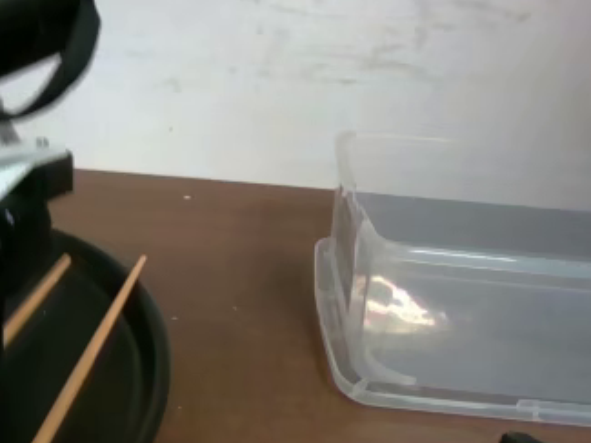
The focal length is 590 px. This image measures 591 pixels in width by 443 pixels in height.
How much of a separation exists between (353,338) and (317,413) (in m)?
0.048

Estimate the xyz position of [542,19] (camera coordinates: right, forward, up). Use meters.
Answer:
(0.214, 0.564, 0.178)

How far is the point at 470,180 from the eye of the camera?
0.478 meters

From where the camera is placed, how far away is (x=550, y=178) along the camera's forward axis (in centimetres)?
48.7

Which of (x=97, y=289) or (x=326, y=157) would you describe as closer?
(x=97, y=289)

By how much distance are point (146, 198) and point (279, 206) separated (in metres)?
0.130

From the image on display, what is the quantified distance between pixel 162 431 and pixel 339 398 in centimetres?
10.8

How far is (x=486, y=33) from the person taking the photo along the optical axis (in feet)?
1.862

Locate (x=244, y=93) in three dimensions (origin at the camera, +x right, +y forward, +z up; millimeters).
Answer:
(-52, 583, 126)

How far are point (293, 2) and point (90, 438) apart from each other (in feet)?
1.362

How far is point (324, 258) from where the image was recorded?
475mm

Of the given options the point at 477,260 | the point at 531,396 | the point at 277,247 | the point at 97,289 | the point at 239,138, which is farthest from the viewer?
the point at 239,138

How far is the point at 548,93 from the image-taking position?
1.958ft

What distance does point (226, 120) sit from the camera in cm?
59.5

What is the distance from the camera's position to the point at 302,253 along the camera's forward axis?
510mm

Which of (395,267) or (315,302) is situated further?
(315,302)

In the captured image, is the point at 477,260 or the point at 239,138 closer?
the point at 477,260

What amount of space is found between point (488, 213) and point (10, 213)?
367 mm

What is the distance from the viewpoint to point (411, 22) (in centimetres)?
56.0

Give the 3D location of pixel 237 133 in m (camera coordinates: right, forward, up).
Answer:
(-0.061, 0.602, 0.089)

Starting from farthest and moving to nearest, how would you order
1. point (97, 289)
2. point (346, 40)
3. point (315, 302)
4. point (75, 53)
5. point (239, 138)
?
point (239, 138), point (346, 40), point (315, 302), point (97, 289), point (75, 53)

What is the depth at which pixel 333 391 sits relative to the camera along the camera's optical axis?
36.0 centimetres

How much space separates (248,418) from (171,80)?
1.188 ft
